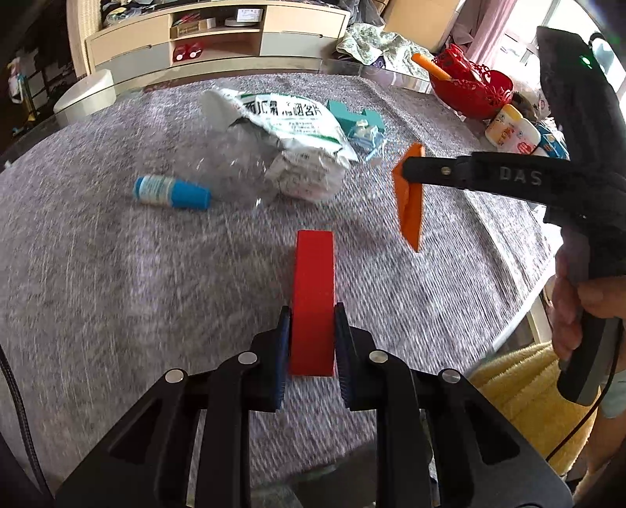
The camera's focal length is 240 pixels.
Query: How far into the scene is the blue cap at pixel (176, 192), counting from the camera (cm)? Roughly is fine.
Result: I'd estimate 13 centimetres.
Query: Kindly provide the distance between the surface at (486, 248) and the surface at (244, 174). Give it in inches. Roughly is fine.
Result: My estimate is 9 inches.
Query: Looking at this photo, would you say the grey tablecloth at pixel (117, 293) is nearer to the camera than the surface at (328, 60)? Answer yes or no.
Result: yes
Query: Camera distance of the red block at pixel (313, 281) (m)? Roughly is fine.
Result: Close to 0.12 metres.
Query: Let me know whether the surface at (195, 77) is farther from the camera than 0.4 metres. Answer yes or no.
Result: yes
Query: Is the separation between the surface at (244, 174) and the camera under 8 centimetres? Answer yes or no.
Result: no
